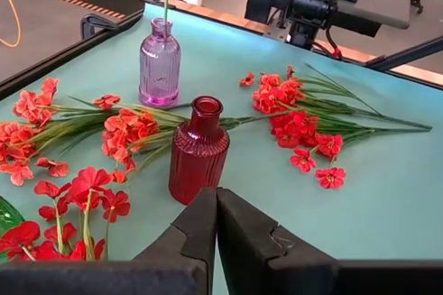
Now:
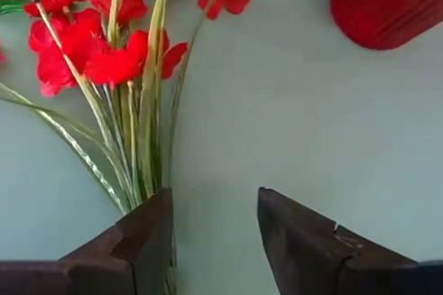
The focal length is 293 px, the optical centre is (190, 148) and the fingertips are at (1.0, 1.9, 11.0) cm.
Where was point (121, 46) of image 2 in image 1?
[67, 253]
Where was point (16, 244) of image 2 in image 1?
out of view
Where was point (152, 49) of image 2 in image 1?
[87, 247]
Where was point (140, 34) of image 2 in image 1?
[80, 243]
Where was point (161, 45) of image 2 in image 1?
[91, 244]
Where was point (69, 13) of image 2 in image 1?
[32, 248]
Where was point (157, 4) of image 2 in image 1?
[85, 226]
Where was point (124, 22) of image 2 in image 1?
[65, 241]
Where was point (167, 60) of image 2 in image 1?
[96, 251]
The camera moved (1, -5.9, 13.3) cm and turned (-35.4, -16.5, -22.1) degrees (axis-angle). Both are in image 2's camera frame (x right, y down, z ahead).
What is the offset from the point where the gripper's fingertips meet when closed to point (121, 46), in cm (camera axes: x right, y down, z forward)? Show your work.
In image 1: (67, 253)
Lens distortion: small
With the camera's turn undone = (67, 253) rotated by (35.4, 16.5, 22.1) degrees = (164, 33)
Shift in x = 164 − 121 = 43 px
Pixels from centre = 164 − 190 = -26 px
Depth = (focal length × move right − pixels from centre × move ahead) ÷ shift = (293 × 1 − (-26) × 13.3) ÷ 43 = (293 − (-345.8)) ÷ 43 = 638.8 ÷ 43 = 14.9 cm
Right of the camera = (x − centre x) × depth ÷ focal length = (121 − 190) × 14.9 ÷ 293 = -3.5 cm
Down from the camera = (y − centre y) × depth ÷ focal length = (46 − 148) × 14.9 ÷ 293 = -5.2 cm
Offset = (right, down, depth) − fingertips = (-3.5, -5.2, 14.9) − (1.0, 1.9, 11.0) = (-4.5, -7.1, 3.9) cm
Between the fingers? no
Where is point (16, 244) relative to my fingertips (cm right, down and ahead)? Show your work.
In image 1: out of view, so can't triangulate
Depth by eye ≈ 14.9 cm
Right of the camera = (x − centre x) × depth ÷ focal length = (16 − 190) × 14.9 ÷ 293 = -8.8 cm
Down from the camera = (y − centre y) × depth ÷ focal length = (244 − 148) × 14.9 ÷ 293 = 4.9 cm
Offset = (right, down, depth) − fingertips = (-8.8, 4.9, 14.9) − (1.0, 1.9, 11.0) = (-9.8, 3.0, 3.9) cm
Between the fingers? no
